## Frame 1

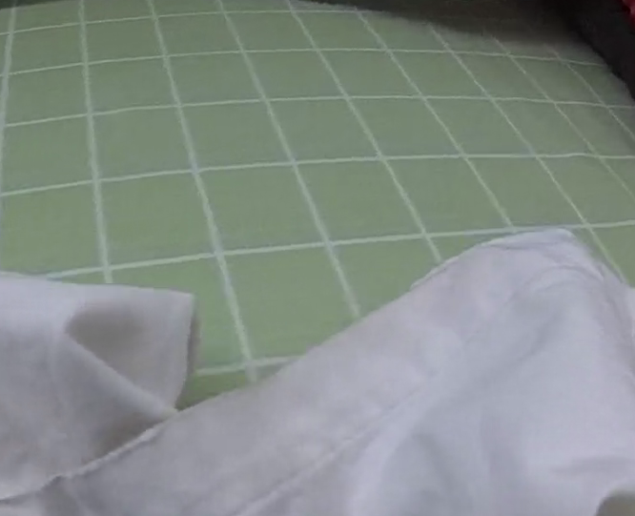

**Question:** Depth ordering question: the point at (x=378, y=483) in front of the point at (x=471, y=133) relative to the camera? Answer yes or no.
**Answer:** Yes

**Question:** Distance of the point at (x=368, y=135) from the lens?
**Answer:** 11.9 in

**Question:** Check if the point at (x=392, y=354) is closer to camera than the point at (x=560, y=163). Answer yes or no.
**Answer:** Yes

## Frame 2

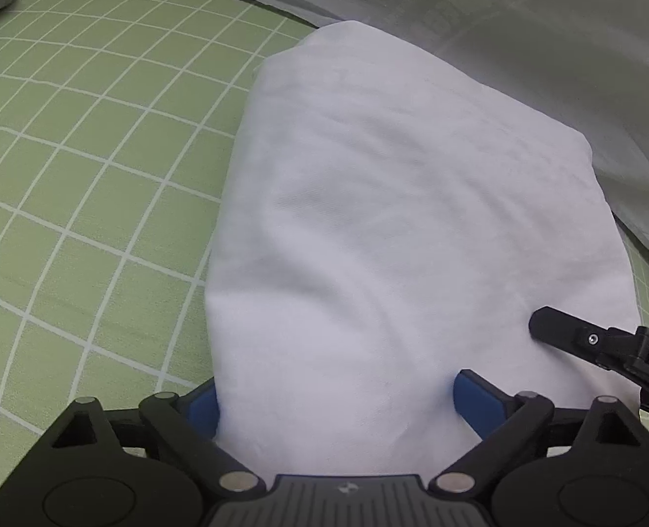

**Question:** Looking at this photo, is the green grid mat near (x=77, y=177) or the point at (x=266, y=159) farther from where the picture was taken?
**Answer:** The green grid mat near (x=77, y=177)

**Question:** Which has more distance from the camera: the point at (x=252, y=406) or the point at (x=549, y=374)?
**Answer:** The point at (x=549, y=374)

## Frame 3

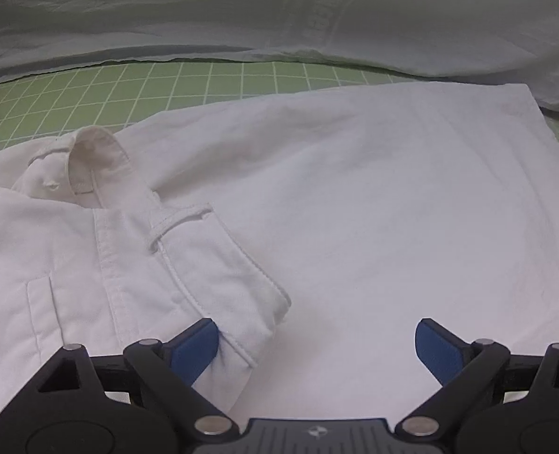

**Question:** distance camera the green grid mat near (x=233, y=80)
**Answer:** 14.7 in

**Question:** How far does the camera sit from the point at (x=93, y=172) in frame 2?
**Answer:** 6.4 in

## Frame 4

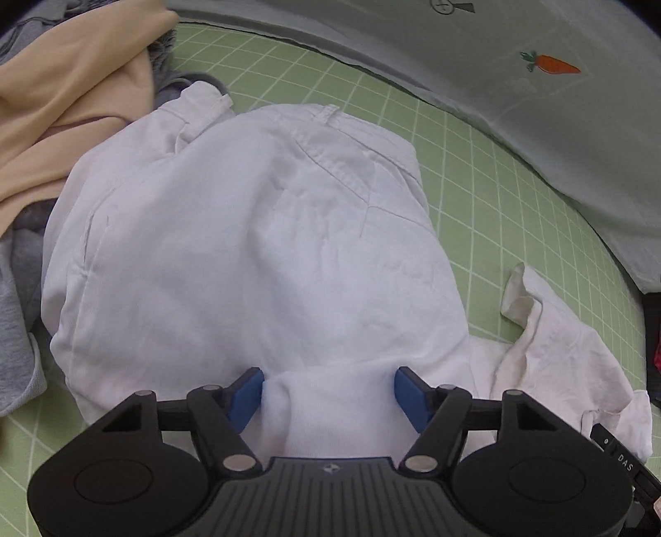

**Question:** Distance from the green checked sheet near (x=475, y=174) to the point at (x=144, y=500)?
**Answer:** 15.4 in

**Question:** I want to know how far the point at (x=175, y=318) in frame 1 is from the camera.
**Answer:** 6.4 in

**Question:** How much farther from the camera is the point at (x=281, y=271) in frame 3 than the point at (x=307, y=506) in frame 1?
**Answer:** 3.5 in

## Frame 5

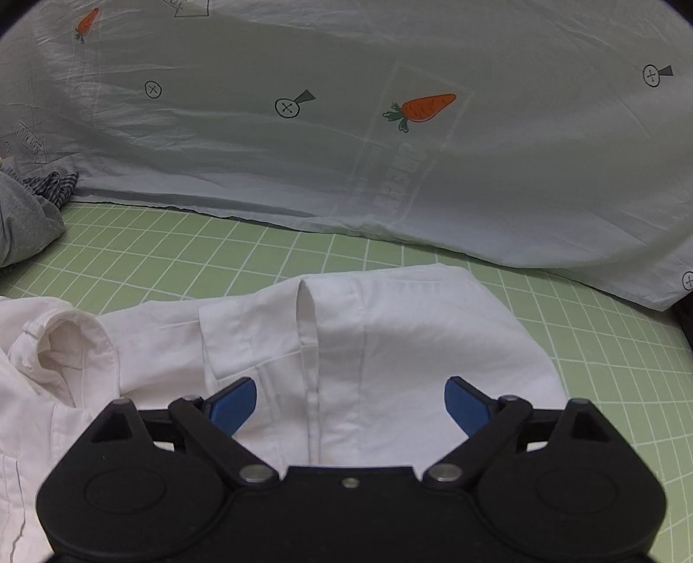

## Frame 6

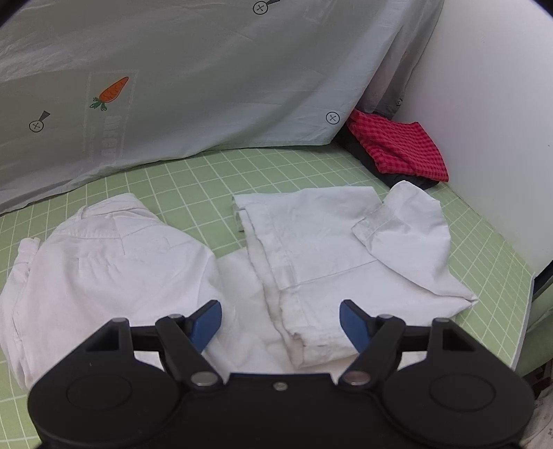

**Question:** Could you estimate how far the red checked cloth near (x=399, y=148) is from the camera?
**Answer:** 19.9 in

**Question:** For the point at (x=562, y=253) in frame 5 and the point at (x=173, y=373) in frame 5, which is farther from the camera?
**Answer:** The point at (x=562, y=253) in frame 5

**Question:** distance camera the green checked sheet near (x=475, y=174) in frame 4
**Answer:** 12.4 in

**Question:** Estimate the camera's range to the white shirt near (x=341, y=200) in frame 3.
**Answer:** 10.5 in

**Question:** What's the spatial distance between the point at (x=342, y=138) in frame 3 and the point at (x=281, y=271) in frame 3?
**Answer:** 6.0 in

